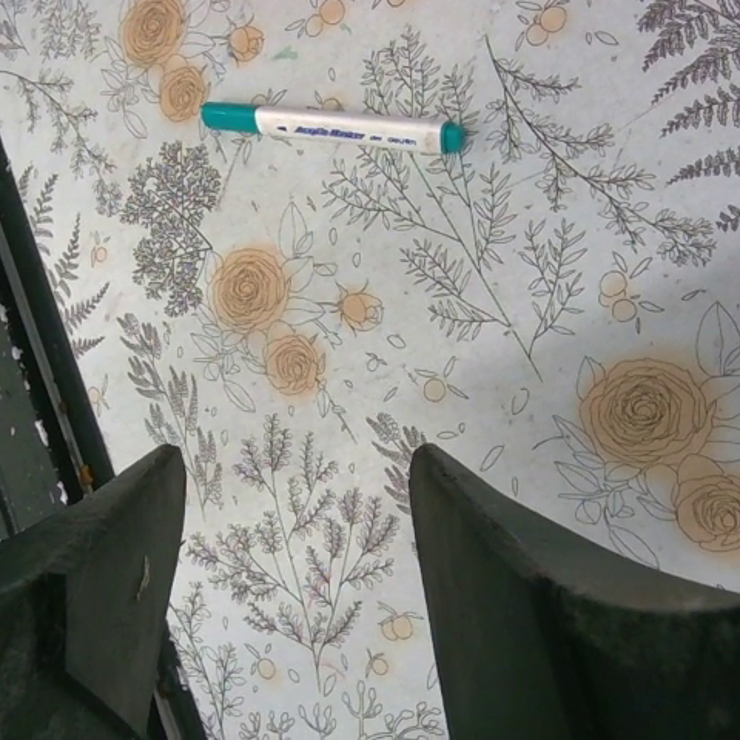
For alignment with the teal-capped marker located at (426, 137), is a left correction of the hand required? No.
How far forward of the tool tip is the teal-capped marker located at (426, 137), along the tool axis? 16.0 centimeters.
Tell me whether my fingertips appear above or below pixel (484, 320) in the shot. Below.
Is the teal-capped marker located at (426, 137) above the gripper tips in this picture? Yes.
